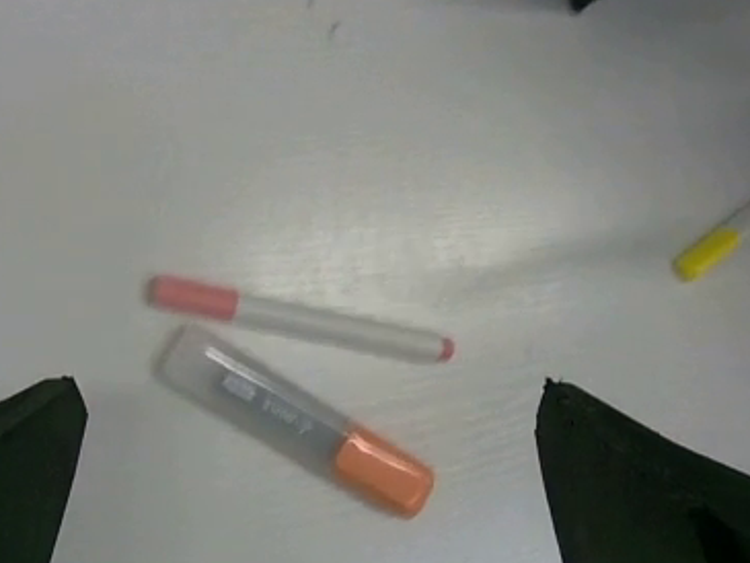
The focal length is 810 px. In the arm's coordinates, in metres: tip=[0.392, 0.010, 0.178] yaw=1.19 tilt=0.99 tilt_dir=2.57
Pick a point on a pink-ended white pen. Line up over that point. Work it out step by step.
Pink-ended white pen: pixel (188, 296)
Going straight down, the gripper lands at: (199, 386)
Gap right in the image: about -0.006 m
Gap up in the image: about 0.033 m
Image right, in the arm's axes = (cos(yaw), sin(yaw)) = (cos(1.19), sin(1.19)) = (0.372, 0.928)
Image up, in the arm's axes = (-sin(yaw), cos(yaw)) = (-0.928, 0.372)
Move = gap right * image right + gap up * image up = -0.006 * (0.372, 0.928) + 0.033 * (-0.928, 0.372) = (-0.033, 0.007) m
Target = tip + move = (0.392, 0.010) + (-0.033, 0.007) = (0.359, 0.017) m
Length of the move = sqrt((-0.033)^2 + 0.007^2) = 0.034 m
Lined up already (within 0.02 m)? 0.034 >= 0.02, so no
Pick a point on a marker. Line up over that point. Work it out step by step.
Marker: pixel (204, 368)
Going straight down, the gripper lands at: (199, 386)
Gap right in the image: about 0.002 m
Gap up in the image: about 0.006 m
Image right, in the arm's axes = (cos(yaw), sin(yaw)) = (cos(1.19), sin(1.19)) = (0.372, 0.928)
Image up, in the arm's axes = (-sin(yaw), cos(yaw)) = (-0.928, 0.372)
Move = gap right * image right + gap up * image up = 0.002 * (0.372, 0.928) + 0.006 * (-0.928, 0.372) = (-0.005, 0.004) m
Target = tip + move = (0.392, 0.010) + (-0.005, 0.004) = (0.387, 0.014) m
Length of the move = sqrt((-0.005)^2 + 0.004^2) = 0.006 m
Lined up already (within 0.02 m)? 0.006 < 0.02, so yes
